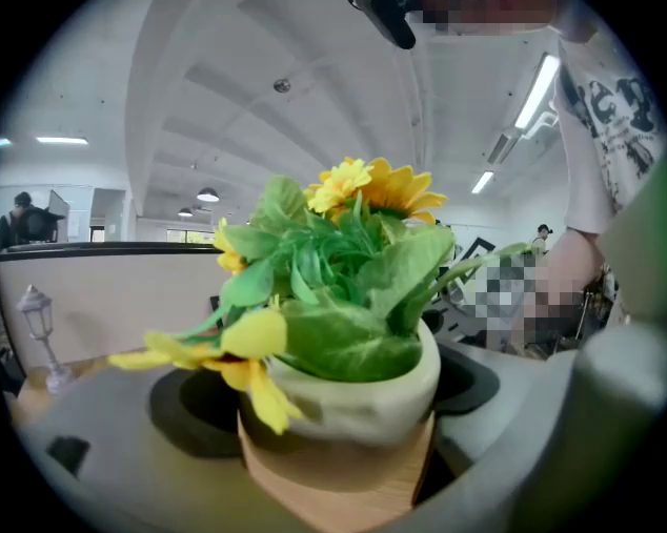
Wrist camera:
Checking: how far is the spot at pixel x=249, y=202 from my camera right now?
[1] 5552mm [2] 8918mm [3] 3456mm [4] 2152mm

1

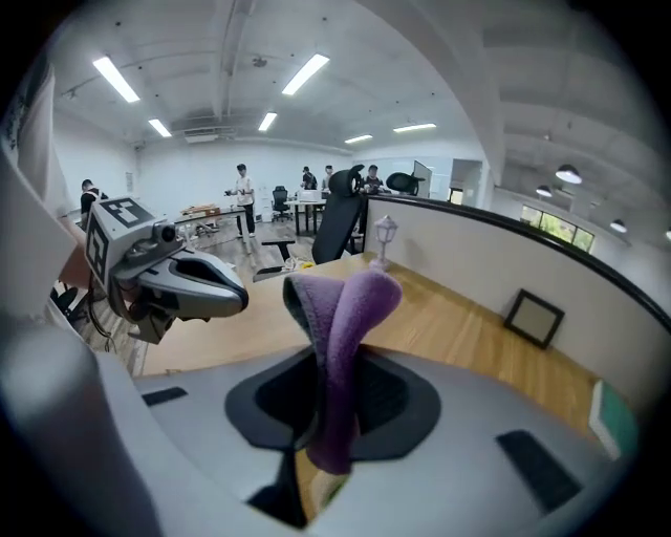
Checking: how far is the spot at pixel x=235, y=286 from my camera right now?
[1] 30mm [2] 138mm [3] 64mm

2

